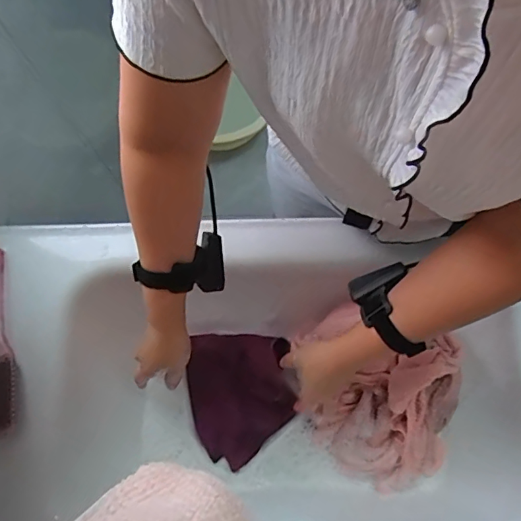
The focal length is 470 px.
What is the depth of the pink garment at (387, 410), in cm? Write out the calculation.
Edge pixels: (355, 305), (355, 476)
Physical size ~ 23.0 cm
Size in pixels = 476 - 305 = 171 px
Distance = focal length * physical size / size in pixels = 470 * 23.0 / 171 = 63.2 cm
